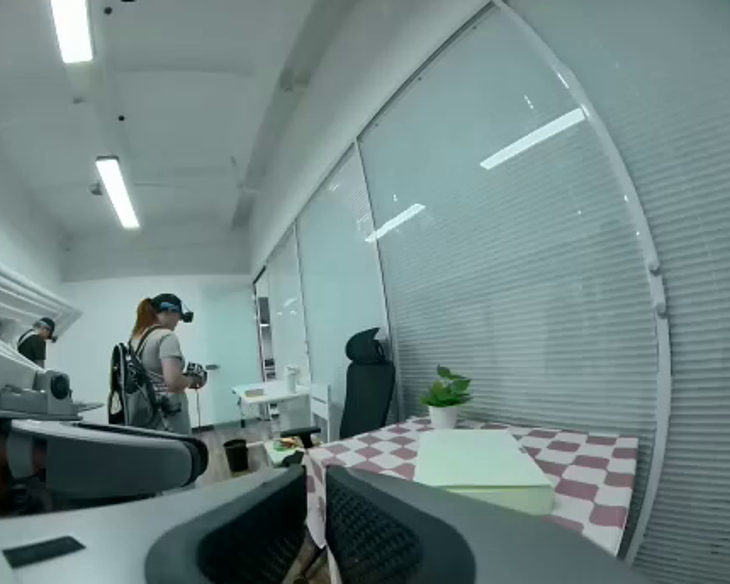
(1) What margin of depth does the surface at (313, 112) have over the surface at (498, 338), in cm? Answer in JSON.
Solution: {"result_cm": 114}
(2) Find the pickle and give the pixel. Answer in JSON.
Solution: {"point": null}
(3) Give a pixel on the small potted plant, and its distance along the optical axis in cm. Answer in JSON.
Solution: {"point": [445, 391], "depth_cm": 83}
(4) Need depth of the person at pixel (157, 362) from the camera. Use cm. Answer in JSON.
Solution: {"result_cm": 89}
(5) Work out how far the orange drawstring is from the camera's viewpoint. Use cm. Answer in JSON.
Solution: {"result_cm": null}
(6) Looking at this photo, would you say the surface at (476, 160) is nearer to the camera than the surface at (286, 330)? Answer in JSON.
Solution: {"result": true}
